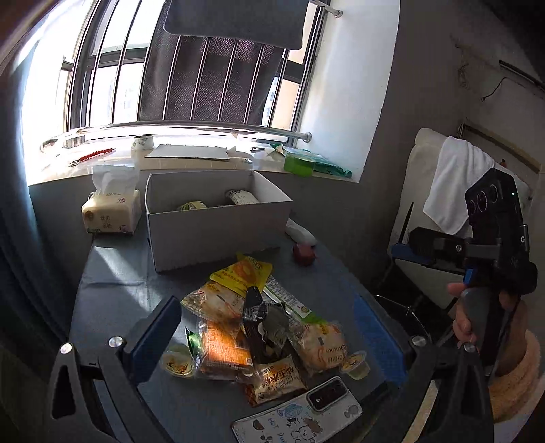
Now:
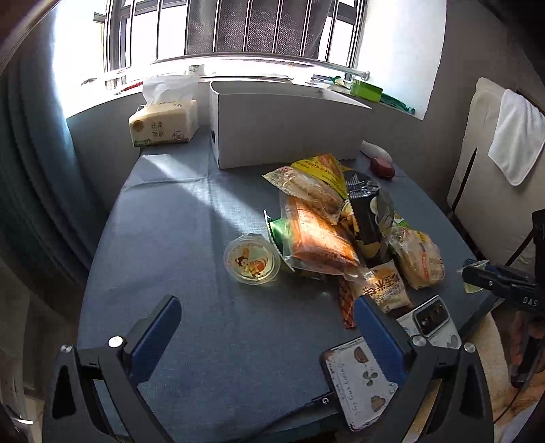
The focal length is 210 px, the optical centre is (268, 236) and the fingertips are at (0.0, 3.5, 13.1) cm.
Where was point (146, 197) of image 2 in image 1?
[99, 300]
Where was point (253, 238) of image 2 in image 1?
[178, 346]
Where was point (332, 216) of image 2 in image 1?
[233, 331]
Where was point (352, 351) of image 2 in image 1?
[251, 422]
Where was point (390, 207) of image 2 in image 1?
[283, 321]
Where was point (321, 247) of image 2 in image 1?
[219, 362]
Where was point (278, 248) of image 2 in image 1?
[193, 358]
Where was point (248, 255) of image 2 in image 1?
[174, 361]
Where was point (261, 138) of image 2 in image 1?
[188, 247]
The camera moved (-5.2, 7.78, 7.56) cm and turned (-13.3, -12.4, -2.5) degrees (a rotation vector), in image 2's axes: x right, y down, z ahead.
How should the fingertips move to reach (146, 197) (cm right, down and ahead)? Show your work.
In image 1: (99, 300)
Lens distortion: too large to triangulate
Depth ≈ 25.0 cm
Right of the camera ≈ -16.7 cm
Down from the camera ≈ -5.3 cm
From the fingertips = (right, down, depth) − fingertips = (-16.7, -5.3, 25.0) − (0.0, 3.5, 13.1) = (-16.7, -8.8, 11.9) cm
Between the fingers? no
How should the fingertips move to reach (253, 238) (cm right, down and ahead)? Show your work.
In image 1: (178, 346)
Lens distortion: too large to triangulate
Depth ≈ 17.1 cm
Right of the camera = (x − centre x) × depth ÷ focal length = (253 − 268) × 17.1 ÷ 210 = -1.2 cm
Down from the camera = (y − centre y) × depth ÷ focal length = (238 − 236) × 17.1 ÷ 210 = 0.2 cm
From the fingertips = (right, down, depth) − fingertips = (-1.2, 0.2, 17.1) − (0.0, 3.5, 13.1) = (-1.2, -3.3, 4.0) cm
Between the fingers? no
